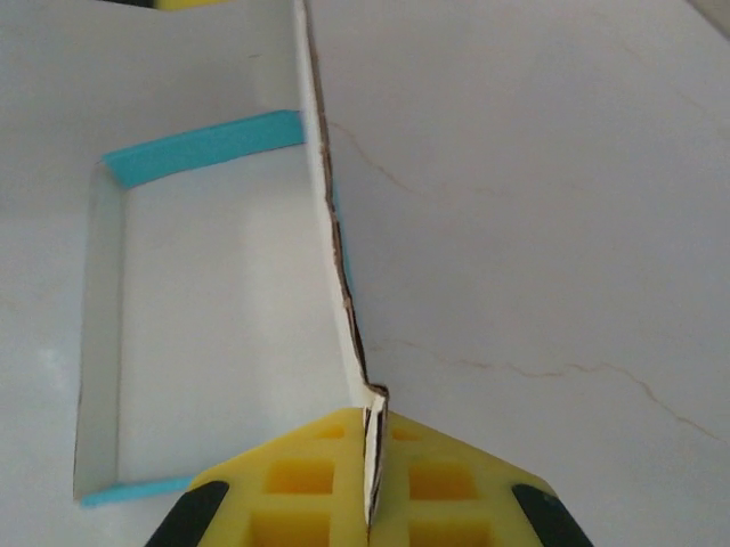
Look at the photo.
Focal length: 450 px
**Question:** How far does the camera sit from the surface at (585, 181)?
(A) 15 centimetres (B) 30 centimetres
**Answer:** (B) 30 centimetres

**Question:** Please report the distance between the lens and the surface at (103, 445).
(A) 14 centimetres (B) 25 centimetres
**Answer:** (B) 25 centimetres

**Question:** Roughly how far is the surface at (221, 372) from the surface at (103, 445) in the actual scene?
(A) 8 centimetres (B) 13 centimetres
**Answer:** (A) 8 centimetres

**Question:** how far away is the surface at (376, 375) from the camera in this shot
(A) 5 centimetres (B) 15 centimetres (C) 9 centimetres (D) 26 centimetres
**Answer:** (D) 26 centimetres

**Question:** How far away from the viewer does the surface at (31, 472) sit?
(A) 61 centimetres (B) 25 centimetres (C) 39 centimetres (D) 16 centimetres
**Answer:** (B) 25 centimetres

